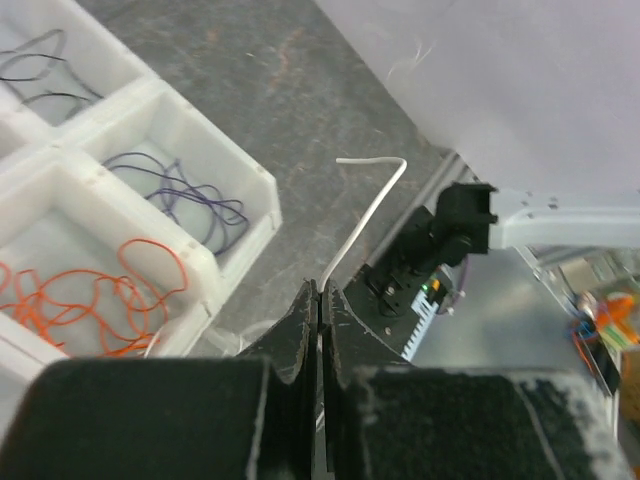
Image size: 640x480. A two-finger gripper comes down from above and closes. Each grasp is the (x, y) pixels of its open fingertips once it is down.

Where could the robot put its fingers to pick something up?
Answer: [[339, 223], [369, 235]]

